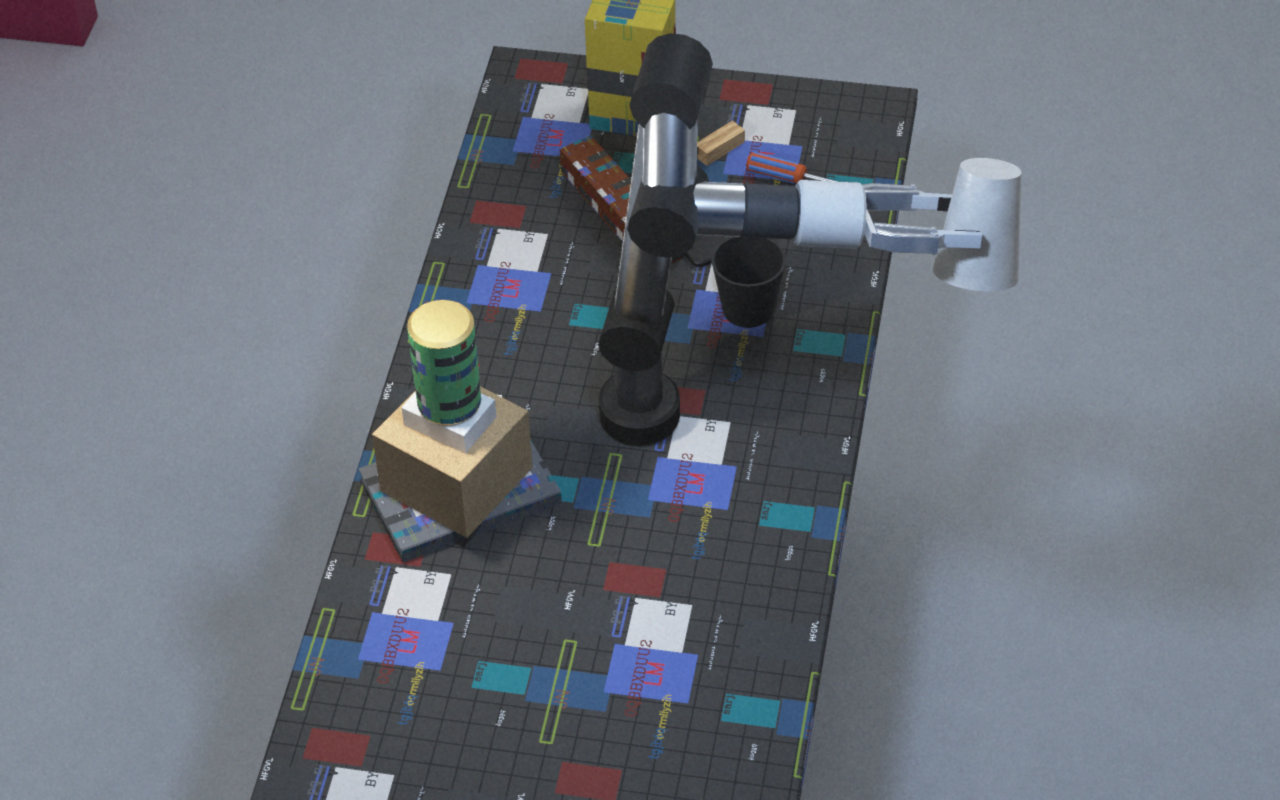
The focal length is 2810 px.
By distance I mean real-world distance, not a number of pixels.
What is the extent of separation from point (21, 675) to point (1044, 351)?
1466 millimetres

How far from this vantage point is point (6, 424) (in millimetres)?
3899

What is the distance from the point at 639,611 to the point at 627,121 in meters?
0.715

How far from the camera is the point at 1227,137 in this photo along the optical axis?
423.0cm

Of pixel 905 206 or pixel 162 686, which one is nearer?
pixel 905 206

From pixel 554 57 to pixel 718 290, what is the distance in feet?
1.592

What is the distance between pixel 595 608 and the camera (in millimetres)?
2875

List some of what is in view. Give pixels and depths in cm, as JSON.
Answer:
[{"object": "can", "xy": [444, 362], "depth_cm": 278.4}, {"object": "cup", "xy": [990, 215], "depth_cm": 269.2}]

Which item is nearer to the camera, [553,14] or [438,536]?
[438,536]

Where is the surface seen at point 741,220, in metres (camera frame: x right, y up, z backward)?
(0.097, 0.171, -2.682)

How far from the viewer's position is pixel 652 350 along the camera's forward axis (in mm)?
2910

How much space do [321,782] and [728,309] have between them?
0.731 metres

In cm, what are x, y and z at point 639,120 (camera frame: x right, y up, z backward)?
(0.0, 26.6, -267.3)

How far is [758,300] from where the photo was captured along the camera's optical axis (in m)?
3.091

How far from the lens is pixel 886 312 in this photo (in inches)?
157.63

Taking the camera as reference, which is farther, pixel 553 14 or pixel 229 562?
pixel 553 14

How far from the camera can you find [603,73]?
3285mm

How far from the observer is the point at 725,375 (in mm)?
3086
